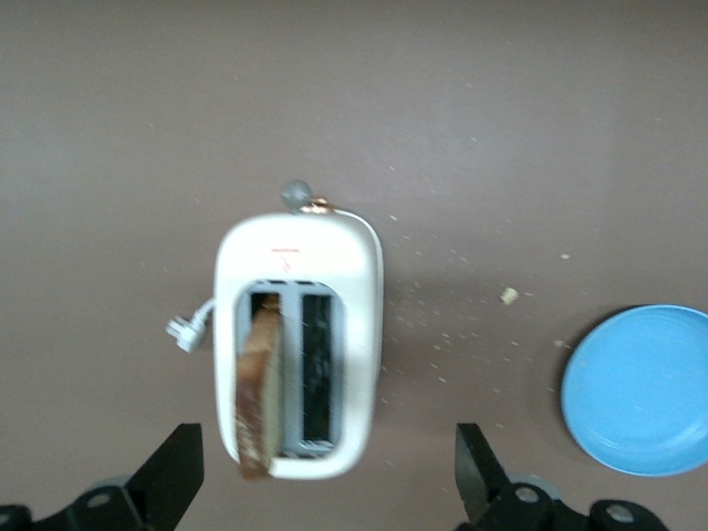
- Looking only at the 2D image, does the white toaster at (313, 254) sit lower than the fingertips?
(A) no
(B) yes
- A
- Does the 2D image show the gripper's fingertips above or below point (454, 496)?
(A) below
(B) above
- B
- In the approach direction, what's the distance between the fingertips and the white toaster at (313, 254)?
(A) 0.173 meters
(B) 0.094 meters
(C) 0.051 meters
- A
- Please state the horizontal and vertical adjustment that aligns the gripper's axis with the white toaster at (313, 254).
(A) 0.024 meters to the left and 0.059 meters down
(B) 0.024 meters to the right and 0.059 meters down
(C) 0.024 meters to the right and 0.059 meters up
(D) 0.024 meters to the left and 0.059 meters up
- D
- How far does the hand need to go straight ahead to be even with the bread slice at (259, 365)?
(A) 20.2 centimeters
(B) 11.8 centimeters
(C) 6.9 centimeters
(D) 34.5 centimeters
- B
